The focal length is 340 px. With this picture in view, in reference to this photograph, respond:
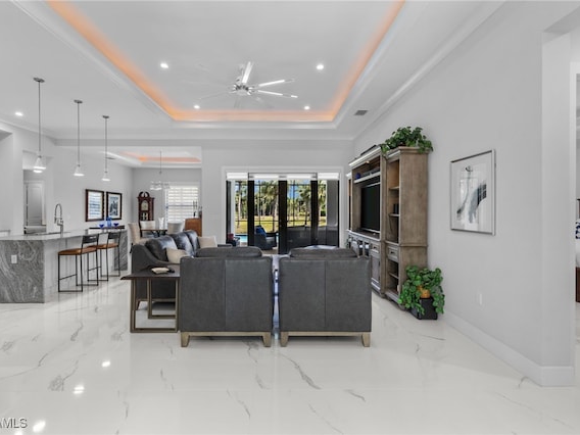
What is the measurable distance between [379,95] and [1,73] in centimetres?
506

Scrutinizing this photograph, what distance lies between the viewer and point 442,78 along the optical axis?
3.94 meters

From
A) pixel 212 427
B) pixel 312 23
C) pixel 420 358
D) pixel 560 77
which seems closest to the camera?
pixel 212 427

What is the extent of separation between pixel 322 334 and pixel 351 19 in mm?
3145

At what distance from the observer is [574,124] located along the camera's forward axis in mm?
2520

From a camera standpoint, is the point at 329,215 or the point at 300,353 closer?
the point at 300,353

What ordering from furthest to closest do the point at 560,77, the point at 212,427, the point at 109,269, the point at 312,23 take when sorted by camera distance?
1. the point at 109,269
2. the point at 312,23
3. the point at 560,77
4. the point at 212,427

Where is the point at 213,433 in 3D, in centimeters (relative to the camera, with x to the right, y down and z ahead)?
(-44, 124, 197)

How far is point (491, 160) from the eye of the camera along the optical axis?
3.08 meters

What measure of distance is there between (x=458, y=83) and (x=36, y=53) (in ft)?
15.1

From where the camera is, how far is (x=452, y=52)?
145 inches

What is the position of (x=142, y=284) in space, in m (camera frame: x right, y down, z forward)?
(-1.94, 0.88, 4.46)

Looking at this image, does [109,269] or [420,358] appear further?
[109,269]

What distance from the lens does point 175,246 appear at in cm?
517

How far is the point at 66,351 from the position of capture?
10.1 feet

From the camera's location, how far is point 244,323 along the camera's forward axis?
3.19m

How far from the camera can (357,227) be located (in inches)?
258

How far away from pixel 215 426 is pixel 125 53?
4.23 metres

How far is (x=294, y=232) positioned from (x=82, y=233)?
4.37 meters

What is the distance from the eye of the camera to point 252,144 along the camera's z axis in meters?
7.60

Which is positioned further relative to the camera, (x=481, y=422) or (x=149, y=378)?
(x=149, y=378)

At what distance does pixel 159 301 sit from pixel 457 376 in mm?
3483

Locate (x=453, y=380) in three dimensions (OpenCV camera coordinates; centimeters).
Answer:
(123, 122, 260)
